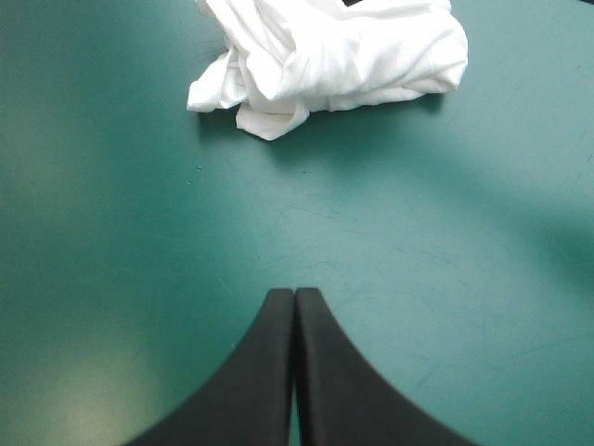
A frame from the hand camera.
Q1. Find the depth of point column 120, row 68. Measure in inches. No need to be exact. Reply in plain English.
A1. The distance from the camera to point column 120, row 68 is 16 inches.

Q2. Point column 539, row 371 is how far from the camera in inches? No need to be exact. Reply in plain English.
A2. Point column 539, row 371 sits 13 inches from the camera.

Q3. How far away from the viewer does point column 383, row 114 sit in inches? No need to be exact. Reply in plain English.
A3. Along the camera's viewing axis, point column 383, row 114 is 16 inches out.

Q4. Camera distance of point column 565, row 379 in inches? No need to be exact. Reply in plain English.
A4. Point column 565, row 379 has a depth from the camera of 13 inches.

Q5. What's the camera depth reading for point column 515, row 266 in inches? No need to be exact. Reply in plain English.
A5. From where the picture was taken, point column 515, row 266 is about 14 inches away.

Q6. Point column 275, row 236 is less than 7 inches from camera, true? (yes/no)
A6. No.

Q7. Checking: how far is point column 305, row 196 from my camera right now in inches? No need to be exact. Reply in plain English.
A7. Point column 305, row 196 sits 15 inches from the camera.

